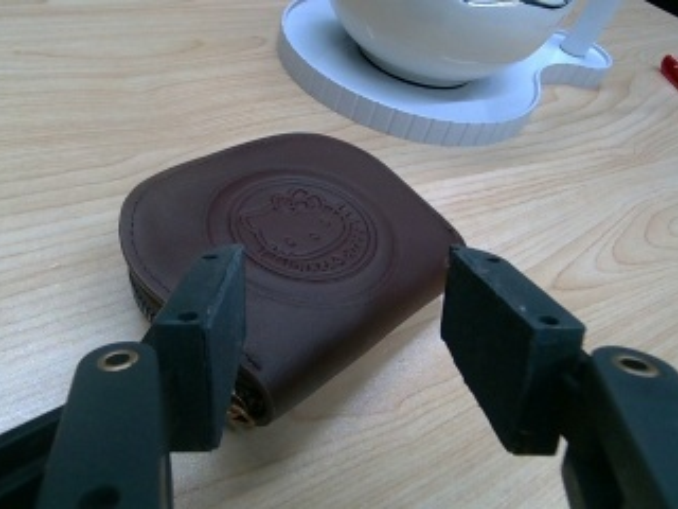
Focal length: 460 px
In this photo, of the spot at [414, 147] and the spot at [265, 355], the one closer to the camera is the spot at [265, 355].
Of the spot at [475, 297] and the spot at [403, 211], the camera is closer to the spot at [475, 297].
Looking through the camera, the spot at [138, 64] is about 0.238 m away.
